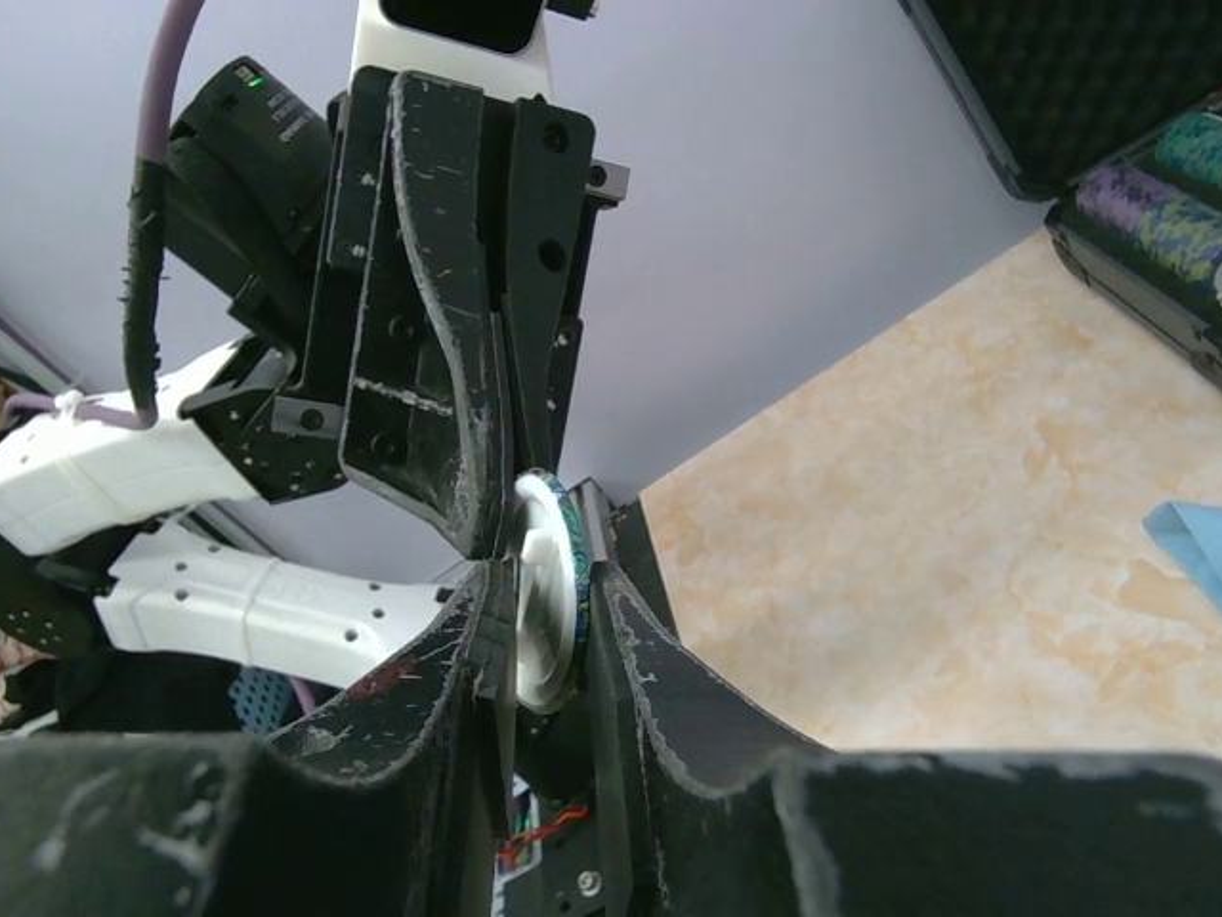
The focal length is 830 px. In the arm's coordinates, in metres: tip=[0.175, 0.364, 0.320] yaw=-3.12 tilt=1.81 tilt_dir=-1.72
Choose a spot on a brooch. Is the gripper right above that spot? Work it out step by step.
Brooch: pixel (550, 583)
Going straight down, the gripper lands: below the picture
Offset right in the picture ≈ 0.005 m
Offset up in the picture ≈ -0.010 m, after correcting for the viewing angle (in raw pixels, the point is above the landing spot)
Picture right, in the arm's axes = (cos(yaw), sin(yaw)) = (cos(-3.12), sin(-3.12)) = (-1.000, -0.022)
Picture up, in the arm's axes = (-sin(yaw), cos(yaw)) = (0.022, -1.000)
Move = offset right · picture right + offset up · picture up = 0.005 · (-1.000, -0.022) + (-0.010) · (0.022, -1.000) = (-0.005, 0.010) m
Goal = tip + move = (0.175, 0.364) + (-0.005, 0.010) = (0.170, 0.374) m
Length of the move = √((-0.005)² + 0.010²) = 0.011 m
Lined up (within 0.02 m)? 0.011 < 0.02, so yes
